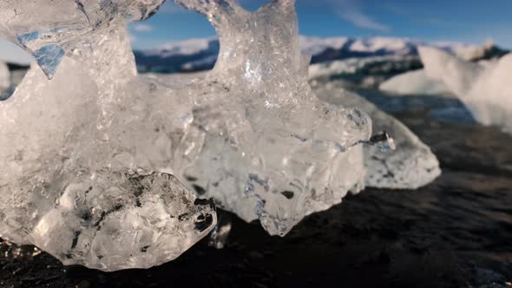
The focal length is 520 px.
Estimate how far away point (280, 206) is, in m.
0.71
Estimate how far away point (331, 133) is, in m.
0.73
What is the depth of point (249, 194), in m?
0.74
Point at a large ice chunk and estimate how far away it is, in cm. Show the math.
Position in the image: (388, 162)
Edges: (328, 83), (424, 184)
Apparent size = sqrt((424 - 328)**2 + (184 - 83)**2) = 139 px
True size ~ 28.0 cm
Depth = focal length * true size / apparent size = 520 * 28.0 / 139 = 104.7 cm
